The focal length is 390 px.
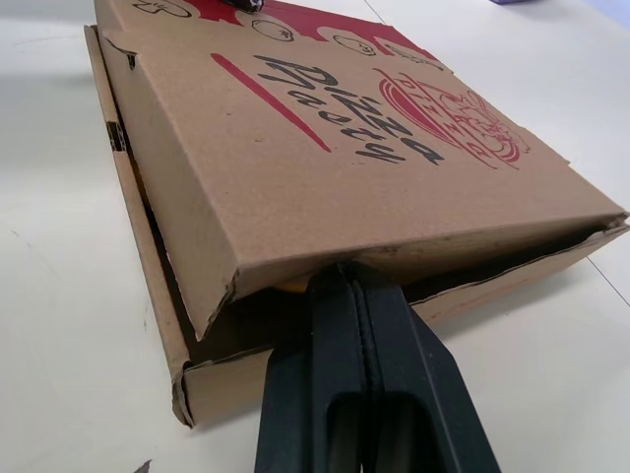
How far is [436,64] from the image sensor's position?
0.235 metres

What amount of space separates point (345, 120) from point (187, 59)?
0.055 meters

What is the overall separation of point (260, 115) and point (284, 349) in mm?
71

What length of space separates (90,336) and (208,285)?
0.086m

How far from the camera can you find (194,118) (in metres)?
0.099

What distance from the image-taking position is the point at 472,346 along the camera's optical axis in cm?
16.4

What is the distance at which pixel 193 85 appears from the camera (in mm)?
113

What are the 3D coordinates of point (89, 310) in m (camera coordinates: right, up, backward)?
(-0.084, -0.028, -0.144)

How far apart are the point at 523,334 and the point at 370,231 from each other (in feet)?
0.425

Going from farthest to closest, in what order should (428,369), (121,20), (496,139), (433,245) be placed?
(496,139), (121,20), (433,245), (428,369)

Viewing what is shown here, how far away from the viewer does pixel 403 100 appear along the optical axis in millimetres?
170

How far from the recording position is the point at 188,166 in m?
0.086

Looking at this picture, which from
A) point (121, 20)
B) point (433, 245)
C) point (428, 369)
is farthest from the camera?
point (121, 20)

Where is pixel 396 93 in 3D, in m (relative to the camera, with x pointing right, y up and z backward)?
(0.037, 0.065, -0.173)

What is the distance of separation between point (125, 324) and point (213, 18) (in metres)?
0.132

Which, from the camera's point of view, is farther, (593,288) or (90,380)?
(593,288)

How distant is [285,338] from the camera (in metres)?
0.069

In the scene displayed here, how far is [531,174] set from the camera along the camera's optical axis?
160 mm

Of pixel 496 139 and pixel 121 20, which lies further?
pixel 496 139

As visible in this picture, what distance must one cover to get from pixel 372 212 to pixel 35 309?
0.130m

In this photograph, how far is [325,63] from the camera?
0.166m

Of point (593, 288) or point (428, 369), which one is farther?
point (593, 288)

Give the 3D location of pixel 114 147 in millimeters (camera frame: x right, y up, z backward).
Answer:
(-73, 33, -142)
